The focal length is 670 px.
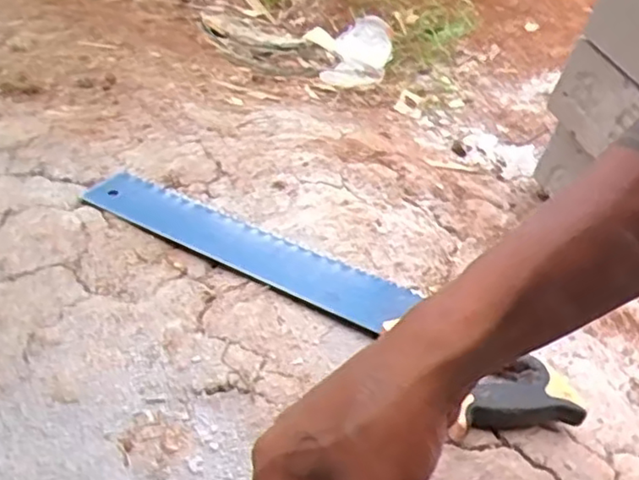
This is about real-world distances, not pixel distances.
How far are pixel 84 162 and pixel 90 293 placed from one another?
0.665 ft

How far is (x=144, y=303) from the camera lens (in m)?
0.60

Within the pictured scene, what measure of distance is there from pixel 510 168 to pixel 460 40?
21.75 inches

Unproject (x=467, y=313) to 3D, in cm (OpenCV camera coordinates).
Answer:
(6.5, 3.2, 29.0)

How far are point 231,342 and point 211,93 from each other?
0.58 metres

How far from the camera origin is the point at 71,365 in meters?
0.54

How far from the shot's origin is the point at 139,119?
0.86 meters

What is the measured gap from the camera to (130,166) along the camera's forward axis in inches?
29.52

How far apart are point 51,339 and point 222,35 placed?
0.96 m

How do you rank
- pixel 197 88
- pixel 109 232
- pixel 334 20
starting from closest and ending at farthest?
pixel 109 232, pixel 197 88, pixel 334 20

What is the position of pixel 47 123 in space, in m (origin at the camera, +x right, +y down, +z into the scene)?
(-0.335, -0.143, 0.823)

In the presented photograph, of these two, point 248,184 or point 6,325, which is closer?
point 6,325

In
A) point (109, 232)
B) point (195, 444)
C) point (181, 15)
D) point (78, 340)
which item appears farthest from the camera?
point (181, 15)

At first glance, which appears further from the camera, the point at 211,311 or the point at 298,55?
the point at 298,55

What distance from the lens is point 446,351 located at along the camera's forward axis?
28.5cm

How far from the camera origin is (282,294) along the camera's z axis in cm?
61.0

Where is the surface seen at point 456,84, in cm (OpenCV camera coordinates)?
(25.6, -29.2, 124.8)

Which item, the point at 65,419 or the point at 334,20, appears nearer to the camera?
the point at 65,419

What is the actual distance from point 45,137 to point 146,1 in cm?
76.2

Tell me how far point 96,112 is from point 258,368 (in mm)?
490

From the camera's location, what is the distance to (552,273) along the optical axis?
30.1 centimetres

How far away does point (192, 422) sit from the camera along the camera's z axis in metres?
0.51

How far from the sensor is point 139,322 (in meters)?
0.58
